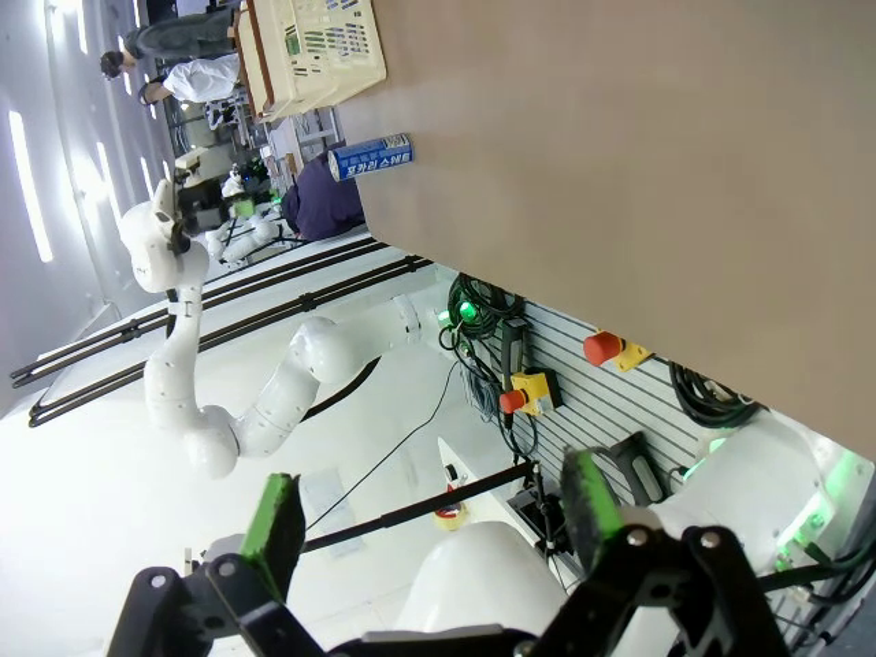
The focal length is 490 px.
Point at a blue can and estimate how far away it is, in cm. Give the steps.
Pixel: (370, 158)
Opposite edges: (330, 167), (412, 144)
Size in pixels = √((412 − 330)² + (167 − 144)²) = 85 px
Physical size ≈ 14.0 cm
Distance from the camera = focal length × physical size / size in pixels = 490 × 14.0 / 85 = 80.7 cm
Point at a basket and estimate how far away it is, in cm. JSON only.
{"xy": [322, 41], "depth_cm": 68.8}
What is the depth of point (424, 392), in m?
1.901
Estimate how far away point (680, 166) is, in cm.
32.4
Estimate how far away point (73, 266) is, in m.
3.072
